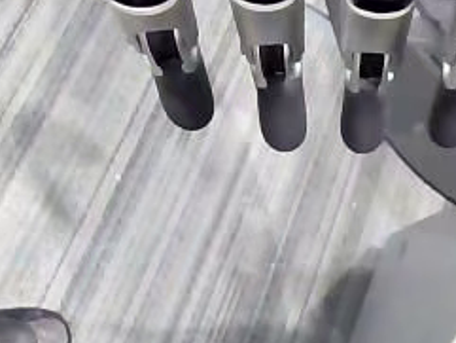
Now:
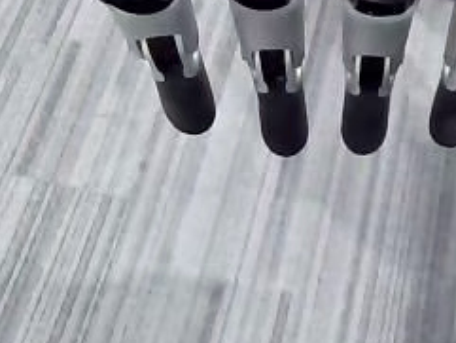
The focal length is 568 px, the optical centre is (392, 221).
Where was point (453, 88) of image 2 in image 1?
on the gripper
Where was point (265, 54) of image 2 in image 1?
on the gripper
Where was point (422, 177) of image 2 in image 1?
[238, 314]
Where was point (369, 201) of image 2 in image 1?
[168, 338]
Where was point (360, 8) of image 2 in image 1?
on the gripper
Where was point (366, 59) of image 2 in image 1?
on the gripper
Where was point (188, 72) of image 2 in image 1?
on the gripper
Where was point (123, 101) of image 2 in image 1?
out of view
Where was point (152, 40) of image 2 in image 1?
on the gripper
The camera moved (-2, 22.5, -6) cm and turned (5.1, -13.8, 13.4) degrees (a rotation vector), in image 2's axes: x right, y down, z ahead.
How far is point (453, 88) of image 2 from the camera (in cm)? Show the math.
In image 1: it moves with the camera, so can't triangulate
Estimated depth ≈ 14.5 cm
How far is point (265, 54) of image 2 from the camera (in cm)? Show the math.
In image 1: it moves with the camera, so can't triangulate
Estimated depth ≈ 14.2 cm
